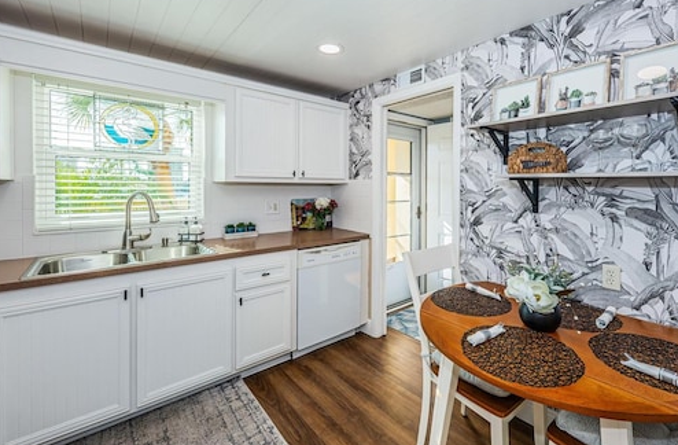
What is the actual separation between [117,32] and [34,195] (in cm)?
114

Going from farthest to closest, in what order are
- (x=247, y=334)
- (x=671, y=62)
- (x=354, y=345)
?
(x=354, y=345) > (x=247, y=334) > (x=671, y=62)

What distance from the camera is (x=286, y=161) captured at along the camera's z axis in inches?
113

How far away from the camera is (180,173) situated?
108 inches

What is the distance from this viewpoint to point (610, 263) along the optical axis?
5.09ft

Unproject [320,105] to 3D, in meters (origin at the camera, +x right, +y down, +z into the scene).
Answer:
(-0.15, -1.11, 3.02)

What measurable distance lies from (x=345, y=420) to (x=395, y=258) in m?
2.06

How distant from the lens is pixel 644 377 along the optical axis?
37.5 inches

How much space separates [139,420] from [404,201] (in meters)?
2.94

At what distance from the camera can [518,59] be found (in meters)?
1.84

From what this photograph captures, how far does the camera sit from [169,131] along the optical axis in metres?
2.66

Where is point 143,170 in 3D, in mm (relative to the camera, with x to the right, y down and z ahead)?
(-1443, -399, 2591)

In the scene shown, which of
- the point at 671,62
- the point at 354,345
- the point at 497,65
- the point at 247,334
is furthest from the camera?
the point at 354,345

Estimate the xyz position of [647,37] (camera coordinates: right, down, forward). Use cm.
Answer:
(145, -87, 135)

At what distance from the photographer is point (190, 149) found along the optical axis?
109 inches

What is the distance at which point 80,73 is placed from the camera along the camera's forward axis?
2018 millimetres

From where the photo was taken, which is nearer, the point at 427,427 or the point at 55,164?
the point at 427,427

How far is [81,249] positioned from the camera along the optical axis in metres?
2.39

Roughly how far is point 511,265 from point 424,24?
147 cm

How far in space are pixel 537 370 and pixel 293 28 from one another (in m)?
2.14

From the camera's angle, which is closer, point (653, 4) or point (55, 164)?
point (653, 4)

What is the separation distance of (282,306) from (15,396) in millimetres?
1396

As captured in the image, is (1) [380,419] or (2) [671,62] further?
(1) [380,419]
